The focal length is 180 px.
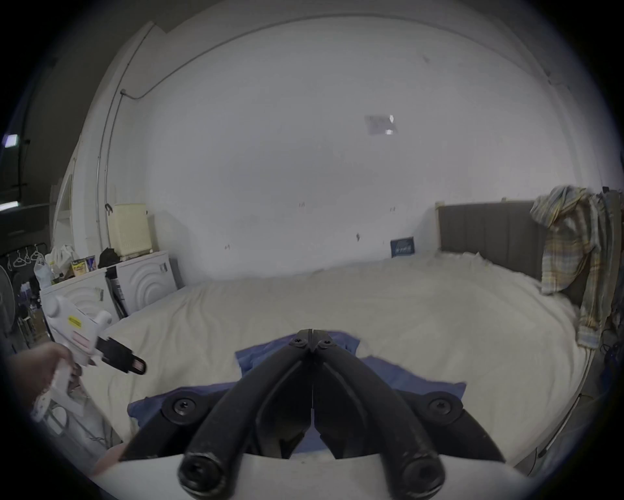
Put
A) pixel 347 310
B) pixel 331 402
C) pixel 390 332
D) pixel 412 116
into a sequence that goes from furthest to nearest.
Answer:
pixel 412 116
pixel 347 310
pixel 390 332
pixel 331 402

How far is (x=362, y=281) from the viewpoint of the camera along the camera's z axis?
83.9 cm

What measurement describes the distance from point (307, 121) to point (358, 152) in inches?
17.12

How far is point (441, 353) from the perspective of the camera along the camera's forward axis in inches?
11.69

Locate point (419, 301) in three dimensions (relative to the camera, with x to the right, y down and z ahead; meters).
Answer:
(0.353, 0.167, 0.527)

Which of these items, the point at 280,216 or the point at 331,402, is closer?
the point at 331,402

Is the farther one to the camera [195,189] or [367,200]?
[195,189]

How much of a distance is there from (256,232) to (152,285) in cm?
95.4

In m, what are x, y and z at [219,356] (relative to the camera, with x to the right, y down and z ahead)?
(-0.265, 0.305, 0.429)

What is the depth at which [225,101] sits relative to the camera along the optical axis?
1.147 metres

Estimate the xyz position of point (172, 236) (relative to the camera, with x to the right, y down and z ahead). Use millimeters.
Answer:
(-1300, -132, 1406)

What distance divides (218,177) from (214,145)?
0.290 metres

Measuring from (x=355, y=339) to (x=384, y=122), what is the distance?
4.507 feet

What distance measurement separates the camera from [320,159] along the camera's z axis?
3.816 feet

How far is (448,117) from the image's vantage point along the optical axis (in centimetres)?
95.2

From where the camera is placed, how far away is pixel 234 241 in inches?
52.26

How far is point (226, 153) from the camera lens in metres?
1.227

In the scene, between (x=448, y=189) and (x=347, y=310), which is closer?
(x=347, y=310)

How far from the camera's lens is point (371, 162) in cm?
112.5

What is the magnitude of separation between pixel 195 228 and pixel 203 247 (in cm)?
18.0

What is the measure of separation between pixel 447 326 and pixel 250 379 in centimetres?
50.7

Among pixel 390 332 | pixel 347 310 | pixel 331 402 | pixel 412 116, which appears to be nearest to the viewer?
pixel 331 402

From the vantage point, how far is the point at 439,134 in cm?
100.2
